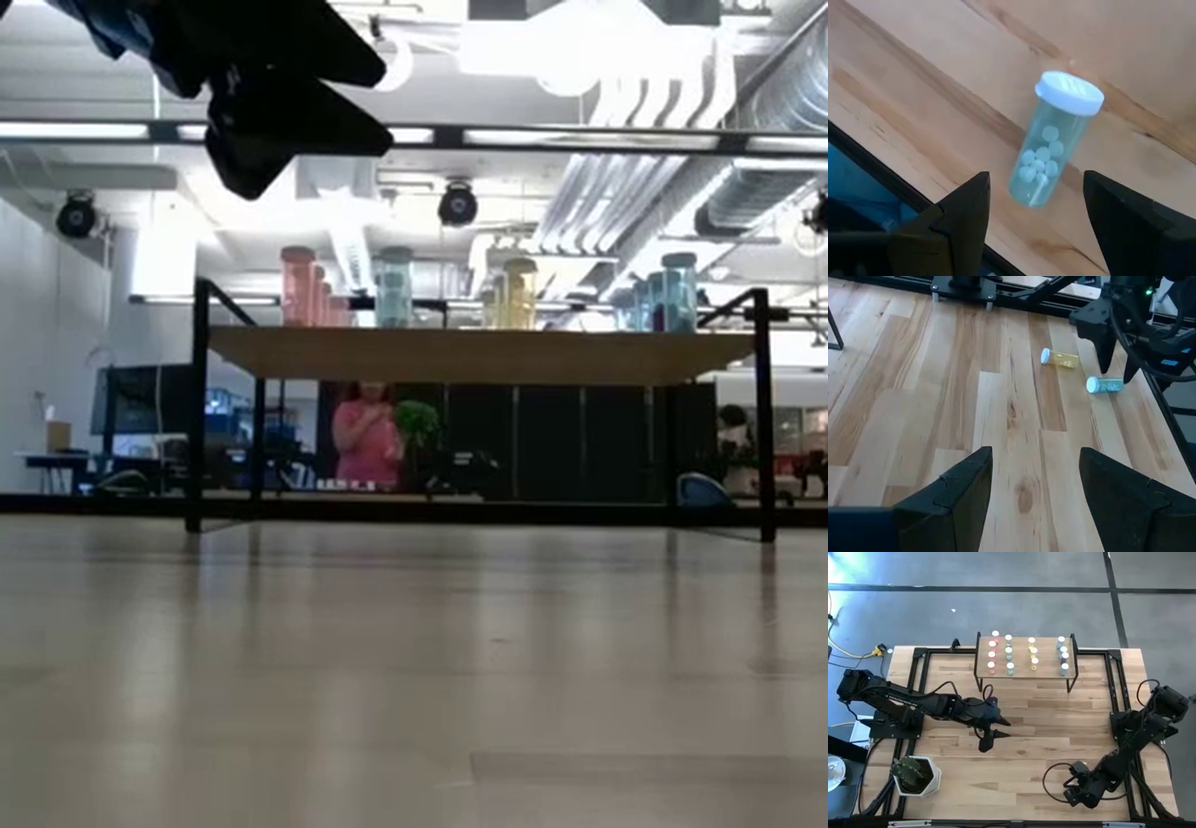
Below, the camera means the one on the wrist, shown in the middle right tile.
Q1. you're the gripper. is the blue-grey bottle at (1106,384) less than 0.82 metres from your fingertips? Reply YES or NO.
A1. YES.

